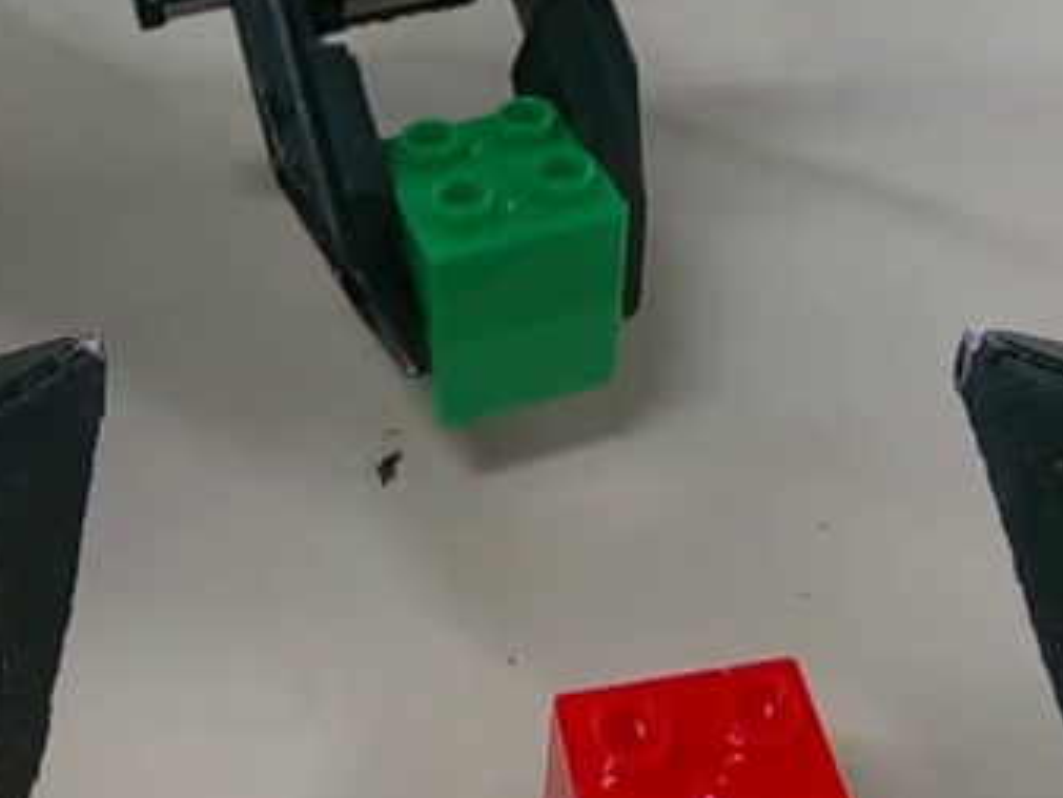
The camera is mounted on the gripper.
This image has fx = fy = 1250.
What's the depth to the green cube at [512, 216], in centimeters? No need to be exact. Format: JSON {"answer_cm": 18}
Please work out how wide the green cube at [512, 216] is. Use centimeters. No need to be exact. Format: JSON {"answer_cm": 3}
